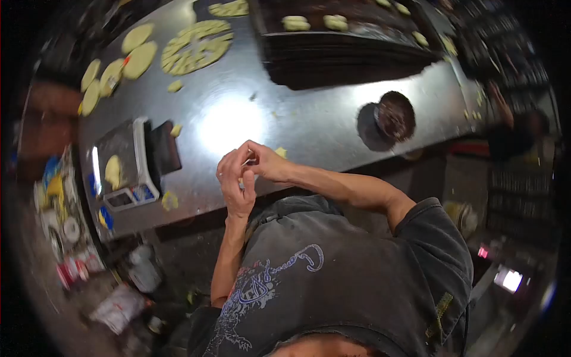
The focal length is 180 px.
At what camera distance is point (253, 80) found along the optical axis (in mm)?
601

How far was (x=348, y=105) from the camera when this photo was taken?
2.082ft

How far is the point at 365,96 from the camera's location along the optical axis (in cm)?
63.2

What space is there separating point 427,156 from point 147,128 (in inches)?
102.21

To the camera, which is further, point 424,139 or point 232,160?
point 424,139

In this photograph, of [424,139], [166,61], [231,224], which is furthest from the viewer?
[424,139]

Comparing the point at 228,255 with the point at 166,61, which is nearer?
the point at 228,255

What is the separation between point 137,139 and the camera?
0.481 metres

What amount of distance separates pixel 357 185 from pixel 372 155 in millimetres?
356

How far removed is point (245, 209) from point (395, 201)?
314 millimetres

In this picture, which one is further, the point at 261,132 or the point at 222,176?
the point at 261,132

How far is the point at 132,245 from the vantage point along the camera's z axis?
3.823 feet

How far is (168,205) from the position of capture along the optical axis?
60.8cm

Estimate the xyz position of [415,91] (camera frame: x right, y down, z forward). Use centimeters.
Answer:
(62.2, -44.5, 64.5)

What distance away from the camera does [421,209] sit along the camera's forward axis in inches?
8.37

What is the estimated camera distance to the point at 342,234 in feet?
0.875

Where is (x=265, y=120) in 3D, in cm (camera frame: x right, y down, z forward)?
(-8.0, -22.0, 61.8)

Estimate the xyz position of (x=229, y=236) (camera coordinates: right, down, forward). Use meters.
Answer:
(-0.134, 0.123, 0.390)

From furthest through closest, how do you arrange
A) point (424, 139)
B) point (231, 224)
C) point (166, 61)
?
point (424, 139) → point (166, 61) → point (231, 224)

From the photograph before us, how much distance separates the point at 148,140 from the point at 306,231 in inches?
28.60

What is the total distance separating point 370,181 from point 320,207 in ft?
0.620

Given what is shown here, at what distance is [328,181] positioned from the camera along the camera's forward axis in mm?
378

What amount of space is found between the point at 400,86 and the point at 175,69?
0.994m
